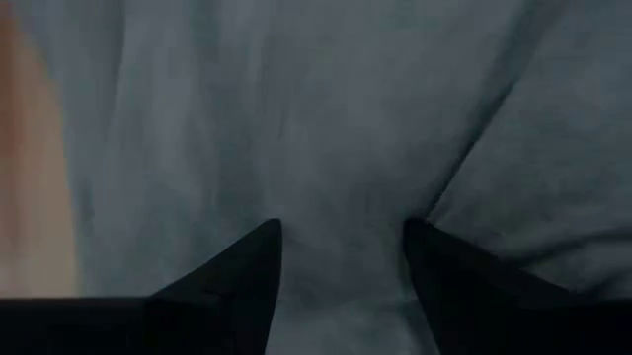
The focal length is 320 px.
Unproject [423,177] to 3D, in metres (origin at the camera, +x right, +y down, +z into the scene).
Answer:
(0.036, -0.001, 0.109)

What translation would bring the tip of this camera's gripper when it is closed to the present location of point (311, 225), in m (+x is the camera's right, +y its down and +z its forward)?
(-0.013, -0.003, 0.006)

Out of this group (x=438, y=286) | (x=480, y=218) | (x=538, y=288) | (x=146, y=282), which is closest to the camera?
(x=538, y=288)

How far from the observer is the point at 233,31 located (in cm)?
11.3

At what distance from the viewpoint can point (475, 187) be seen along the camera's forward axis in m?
0.104

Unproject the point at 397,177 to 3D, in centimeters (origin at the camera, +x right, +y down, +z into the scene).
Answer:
(2.7, -0.1, 10.9)

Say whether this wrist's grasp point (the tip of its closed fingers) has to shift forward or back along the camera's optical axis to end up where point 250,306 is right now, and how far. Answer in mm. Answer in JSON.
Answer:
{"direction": "back", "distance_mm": 38}

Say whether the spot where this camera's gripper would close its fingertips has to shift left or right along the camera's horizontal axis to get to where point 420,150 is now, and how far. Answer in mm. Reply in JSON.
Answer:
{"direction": "right", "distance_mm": 24}

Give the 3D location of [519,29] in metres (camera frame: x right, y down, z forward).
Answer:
(0.060, -0.045, 0.094)

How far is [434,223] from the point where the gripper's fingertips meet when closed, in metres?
0.031

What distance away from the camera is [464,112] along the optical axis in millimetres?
103

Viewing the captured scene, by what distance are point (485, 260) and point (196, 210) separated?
4.06 inches

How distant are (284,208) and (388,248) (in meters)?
0.040

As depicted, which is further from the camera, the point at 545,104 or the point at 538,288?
the point at 545,104

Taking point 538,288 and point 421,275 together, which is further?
point 421,275

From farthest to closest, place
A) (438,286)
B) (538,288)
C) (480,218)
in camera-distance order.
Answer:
(480,218) → (438,286) → (538,288)

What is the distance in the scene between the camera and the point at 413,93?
0.344ft

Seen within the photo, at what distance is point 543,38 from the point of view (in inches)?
3.65

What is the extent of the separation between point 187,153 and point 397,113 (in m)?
0.080

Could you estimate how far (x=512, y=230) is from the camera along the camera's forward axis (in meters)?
0.101

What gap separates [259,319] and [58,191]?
0.113m

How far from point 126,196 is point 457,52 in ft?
0.443

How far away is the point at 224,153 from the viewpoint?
0.122 m

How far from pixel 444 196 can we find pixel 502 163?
20 mm

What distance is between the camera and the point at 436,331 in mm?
85

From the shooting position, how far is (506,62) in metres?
0.097

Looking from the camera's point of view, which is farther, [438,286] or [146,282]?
[146,282]
